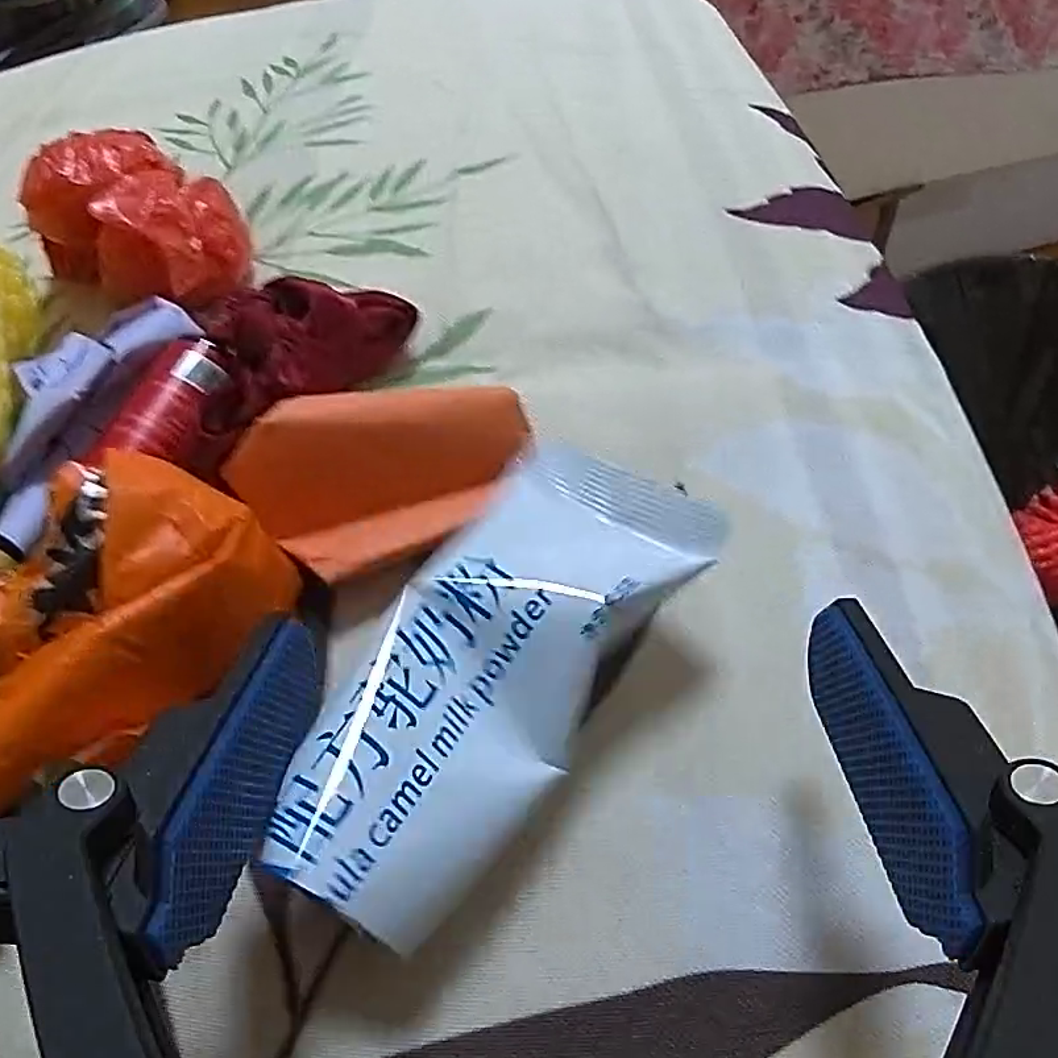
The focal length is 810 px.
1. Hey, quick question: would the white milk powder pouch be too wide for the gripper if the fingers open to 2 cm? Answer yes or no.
yes
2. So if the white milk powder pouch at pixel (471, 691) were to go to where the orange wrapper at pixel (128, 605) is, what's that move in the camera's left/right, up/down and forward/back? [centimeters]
5.0 left, 1.1 up, 0.6 back
